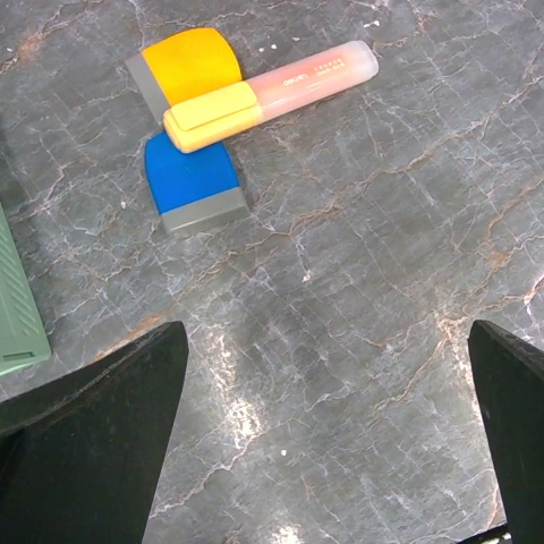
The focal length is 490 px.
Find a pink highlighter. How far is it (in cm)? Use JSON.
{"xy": [214, 116], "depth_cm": 23.5}
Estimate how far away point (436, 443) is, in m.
0.26
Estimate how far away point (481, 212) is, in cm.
27.5
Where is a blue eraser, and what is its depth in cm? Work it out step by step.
Location: (194, 184)
Edge pixels: (152, 192), (232, 165)
Size in pixels = sqrt((232 - 152)**2 + (192 - 165)**2) = 84 px
Physical size ~ 4.2 cm
Depth = focal length * physical size / size in pixels = 490 * 4.2 / 84 = 24.5 cm
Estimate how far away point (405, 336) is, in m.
0.27
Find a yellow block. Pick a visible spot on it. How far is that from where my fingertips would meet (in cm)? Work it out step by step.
Where the fingertips would meet: at (327, 335), depth ~ 14.9 cm
Yellow block: at (190, 61), depth ~ 25.1 cm
Forward = object depth - fingertip depth = 25.1 - 14.9 = 10.2 cm
Right of the fingertips ~ -7.2 cm
Down from the fingertips ~ -12.8 cm
Distance = sqrt(forward**2 + right**2 + down**2) = sqrt(10.2**2 + (-7.2)**2 + (-12.8)**2) = 17.9 cm
